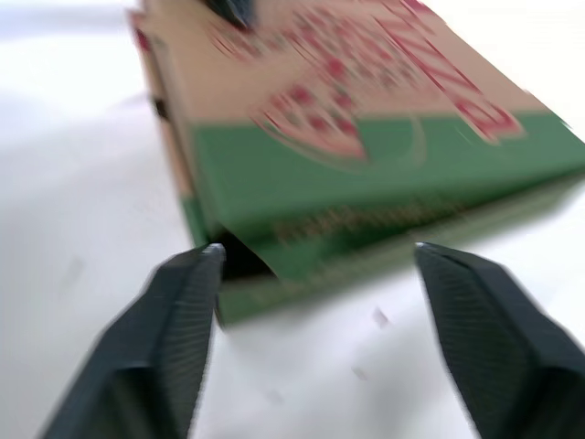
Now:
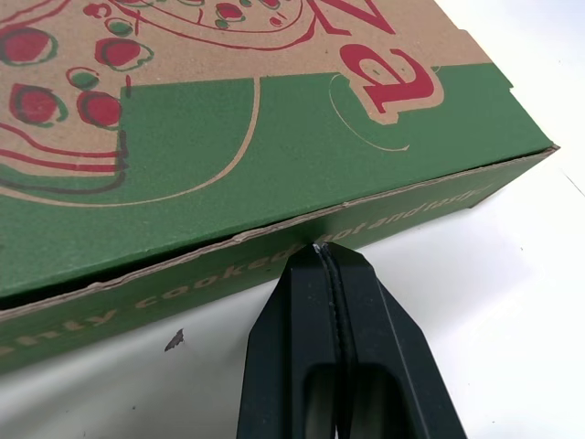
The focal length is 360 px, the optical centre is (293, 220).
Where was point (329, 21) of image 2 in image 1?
[443, 86]
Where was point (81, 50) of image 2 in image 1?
[326, 99]
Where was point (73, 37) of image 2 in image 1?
[320, 93]
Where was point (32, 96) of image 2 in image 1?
[315, 120]
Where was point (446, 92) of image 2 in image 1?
[524, 128]
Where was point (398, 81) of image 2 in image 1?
[493, 121]
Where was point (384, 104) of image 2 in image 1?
[488, 134]
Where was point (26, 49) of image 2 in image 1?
[303, 98]
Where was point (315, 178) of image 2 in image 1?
[463, 169]
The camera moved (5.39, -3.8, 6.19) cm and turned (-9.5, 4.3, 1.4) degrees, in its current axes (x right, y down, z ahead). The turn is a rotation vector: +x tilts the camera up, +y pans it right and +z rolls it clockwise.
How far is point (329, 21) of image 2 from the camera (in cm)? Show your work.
Same point in image 1: (443, 86)
Lens distortion: small
Corrected for the turn = (443, 86) rotated by (9.5, -4.3, -1.4) degrees = (419, 14)
Shift in x = 419 - 329 = 90 px
Pixels from centre = 419 - 293 = 126 px
Depth = (focal length · move right - pixels from centre · move ahead) / shift = (360 · 5.39 - 126 · 6.19) / 90 = (1940.4 - 779.94) / 90 = 1160.46 / 90 = 12.9 cm
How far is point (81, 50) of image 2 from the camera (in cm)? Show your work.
Same point in image 1: (326, 99)
Lens distortion: small
Corrected for the turn = (326, 99) rotated by (9.5, -4.3, -1.4) degrees = (296, 28)
Shift in x = 296 - 81 = 215 px
Pixels from centre = 296 - 293 = 3 px
Depth = (focal length · move right - pixels from centre · move ahead) / shift = (360 · 5.39 - 3 · 6.19) / 215 = (1940.4 - 18.57) / 215 = 1921.83 / 215 = 8.9 cm
